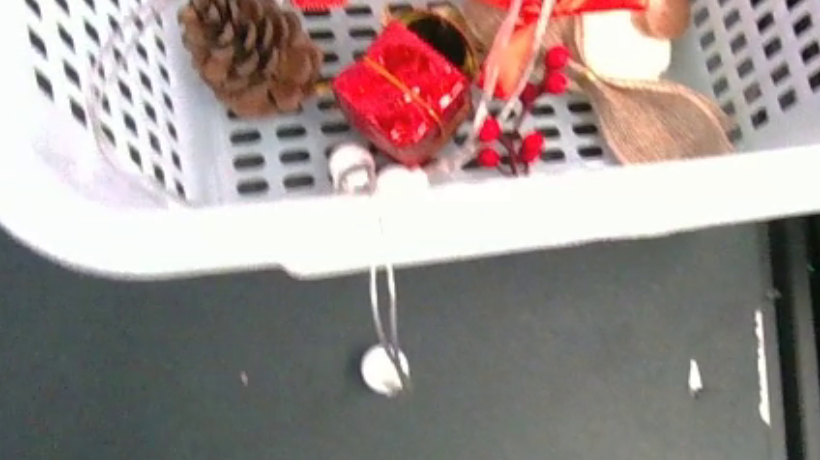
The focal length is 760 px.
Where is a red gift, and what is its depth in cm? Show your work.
Location: (401, 93)
Opposite edges: (365, 56), (448, 140)
Size in pixels = sqrt((448 - 365)^2 + (140 - 56)^2) = 118 px
Actual size: about 3.8 cm
Distance from the camera = focal length * actual size / size in pixels = 760 * 3.8 / 118 = 24.5 cm
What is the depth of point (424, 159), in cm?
26.4
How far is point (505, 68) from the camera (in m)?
0.270
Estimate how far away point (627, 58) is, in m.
0.288
